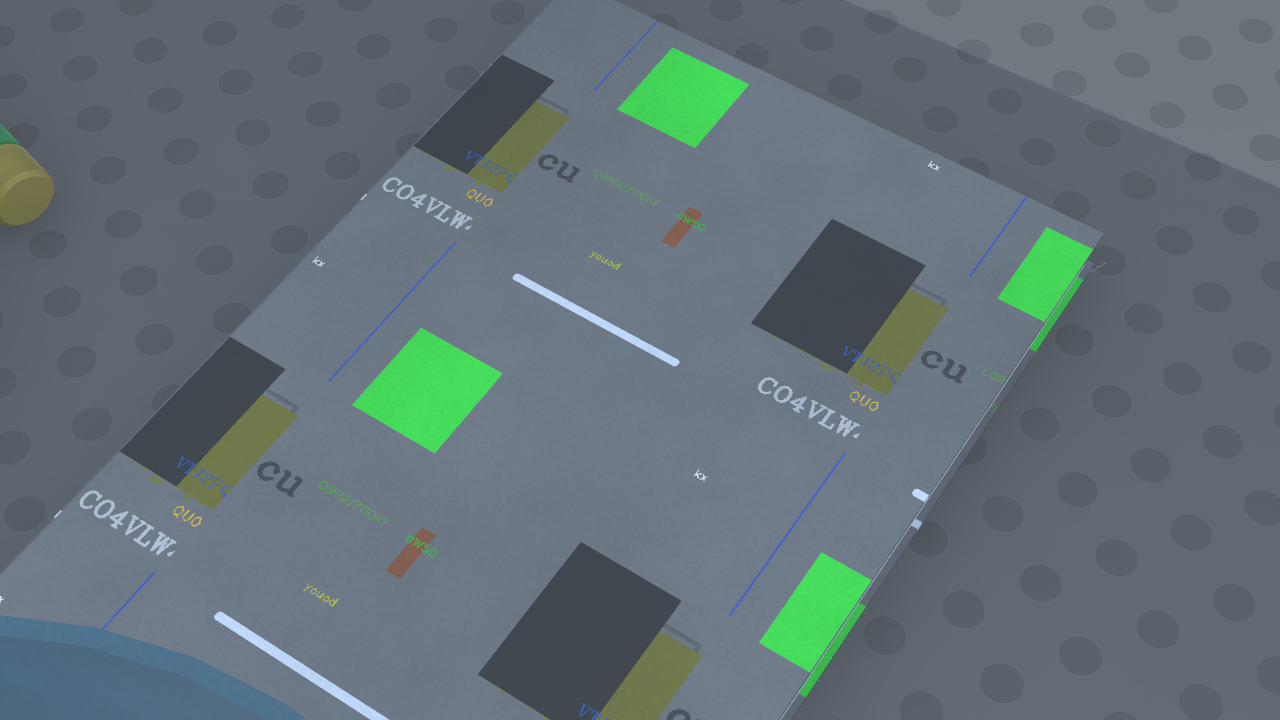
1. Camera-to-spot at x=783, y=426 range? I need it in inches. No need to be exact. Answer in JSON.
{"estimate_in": 15}
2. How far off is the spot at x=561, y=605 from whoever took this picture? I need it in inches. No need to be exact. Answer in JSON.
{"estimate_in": 14}
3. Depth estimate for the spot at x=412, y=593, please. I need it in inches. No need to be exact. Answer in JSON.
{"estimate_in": 14}
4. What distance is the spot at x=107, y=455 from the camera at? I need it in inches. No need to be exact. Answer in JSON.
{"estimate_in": 15}
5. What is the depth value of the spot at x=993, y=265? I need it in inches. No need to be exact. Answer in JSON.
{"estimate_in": 16}
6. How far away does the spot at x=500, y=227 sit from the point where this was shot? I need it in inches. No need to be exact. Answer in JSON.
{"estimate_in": 16}
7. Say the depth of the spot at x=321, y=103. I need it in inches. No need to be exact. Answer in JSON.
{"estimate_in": 18}
